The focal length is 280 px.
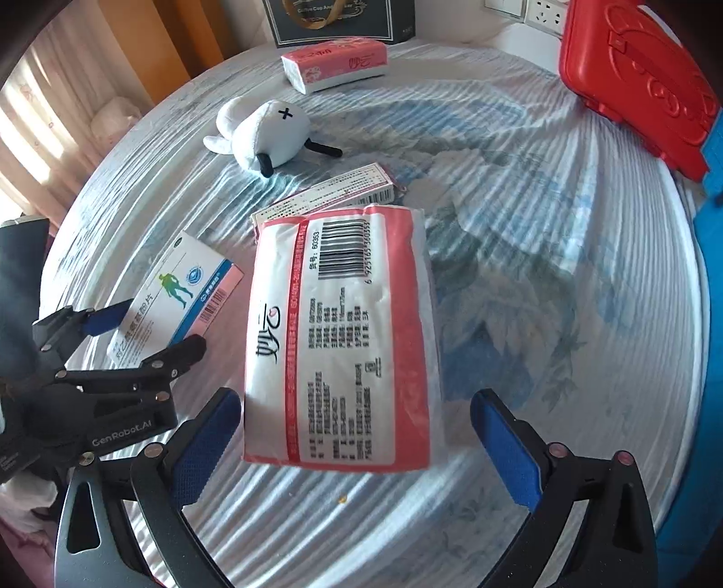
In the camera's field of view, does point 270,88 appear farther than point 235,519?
Yes

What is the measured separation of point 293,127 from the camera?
174mm

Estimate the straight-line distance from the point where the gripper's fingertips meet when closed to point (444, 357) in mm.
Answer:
53

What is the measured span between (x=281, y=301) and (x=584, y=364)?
7.30 inches

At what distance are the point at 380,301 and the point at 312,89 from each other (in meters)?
0.308

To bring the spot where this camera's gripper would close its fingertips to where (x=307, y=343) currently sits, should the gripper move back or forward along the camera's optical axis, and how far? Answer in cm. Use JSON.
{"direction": "back", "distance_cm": 2.6}

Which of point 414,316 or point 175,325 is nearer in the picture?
point 414,316

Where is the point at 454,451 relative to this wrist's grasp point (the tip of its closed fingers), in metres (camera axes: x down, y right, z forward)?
(0.041, 0.052, 0.001)

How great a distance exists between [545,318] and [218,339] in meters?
0.214

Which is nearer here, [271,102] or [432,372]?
[432,372]

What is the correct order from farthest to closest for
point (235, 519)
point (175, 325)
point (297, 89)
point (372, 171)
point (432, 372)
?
point (297, 89), point (372, 171), point (175, 325), point (235, 519), point (432, 372)

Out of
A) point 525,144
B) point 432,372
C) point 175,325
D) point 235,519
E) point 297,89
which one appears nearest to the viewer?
point 432,372

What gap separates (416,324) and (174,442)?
0.310ft

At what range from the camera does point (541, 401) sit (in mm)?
132

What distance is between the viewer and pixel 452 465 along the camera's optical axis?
0.128m

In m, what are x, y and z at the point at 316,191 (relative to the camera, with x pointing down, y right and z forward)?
(-0.081, -0.028, 0.179)

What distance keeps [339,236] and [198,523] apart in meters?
0.205

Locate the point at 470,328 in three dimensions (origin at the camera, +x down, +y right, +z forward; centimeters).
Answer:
(1.2, 6.6, 15.3)

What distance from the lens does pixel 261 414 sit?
98 mm

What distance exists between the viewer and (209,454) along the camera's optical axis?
0.256ft

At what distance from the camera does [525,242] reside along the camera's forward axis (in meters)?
0.168

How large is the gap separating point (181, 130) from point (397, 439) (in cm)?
45.8

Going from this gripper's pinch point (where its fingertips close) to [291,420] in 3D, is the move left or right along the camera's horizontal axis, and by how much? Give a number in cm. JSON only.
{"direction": "left", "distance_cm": 2.5}

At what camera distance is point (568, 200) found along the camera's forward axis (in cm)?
17.7

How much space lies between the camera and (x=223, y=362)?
16.3 cm

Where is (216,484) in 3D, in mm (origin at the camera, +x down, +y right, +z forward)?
(112, -89, 135)

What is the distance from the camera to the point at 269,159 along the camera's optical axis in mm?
176
